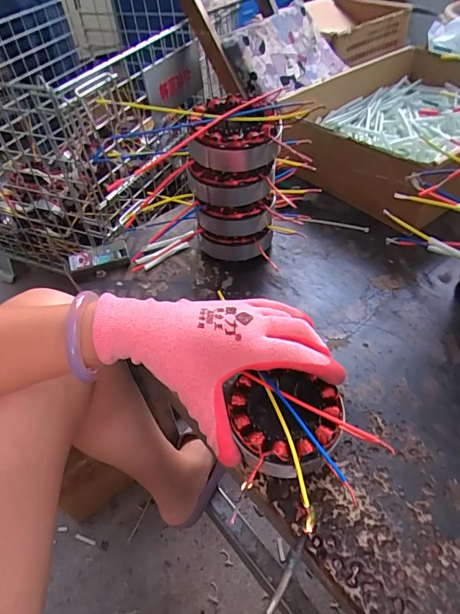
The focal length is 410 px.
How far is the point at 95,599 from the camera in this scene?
734 mm

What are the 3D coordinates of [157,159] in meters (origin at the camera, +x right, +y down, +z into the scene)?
(-0.181, -0.370, 1.028)

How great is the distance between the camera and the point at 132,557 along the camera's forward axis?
0.777 metres

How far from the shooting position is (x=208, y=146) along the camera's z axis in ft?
1.174

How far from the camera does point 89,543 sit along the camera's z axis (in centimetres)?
79.5

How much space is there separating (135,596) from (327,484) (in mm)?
632

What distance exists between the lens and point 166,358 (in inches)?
11.22

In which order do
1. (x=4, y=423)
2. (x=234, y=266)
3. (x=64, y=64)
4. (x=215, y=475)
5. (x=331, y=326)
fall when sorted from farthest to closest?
(x=64, y=64)
(x=215, y=475)
(x=234, y=266)
(x=331, y=326)
(x=4, y=423)

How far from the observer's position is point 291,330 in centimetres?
30.7

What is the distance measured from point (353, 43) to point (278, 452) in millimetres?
1423

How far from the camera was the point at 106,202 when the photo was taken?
95.5cm

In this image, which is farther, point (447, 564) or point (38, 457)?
point (38, 457)

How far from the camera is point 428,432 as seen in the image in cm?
32.3

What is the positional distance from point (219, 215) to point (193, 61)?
871mm

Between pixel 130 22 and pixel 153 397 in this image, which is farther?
pixel 130 22

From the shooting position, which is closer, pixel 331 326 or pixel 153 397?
pixel 331 326

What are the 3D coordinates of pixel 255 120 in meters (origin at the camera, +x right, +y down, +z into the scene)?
(0.022, -0.166, 0.366)

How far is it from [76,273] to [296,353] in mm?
288

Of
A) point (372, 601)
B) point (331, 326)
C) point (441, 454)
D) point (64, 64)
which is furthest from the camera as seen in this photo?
point (64, 64)

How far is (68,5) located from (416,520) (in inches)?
75.96

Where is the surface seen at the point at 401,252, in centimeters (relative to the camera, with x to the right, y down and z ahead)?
(18.9, -6.0, 45.2)

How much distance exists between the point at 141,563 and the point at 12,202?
93.2 centimetres

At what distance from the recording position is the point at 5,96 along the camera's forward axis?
1.401 m
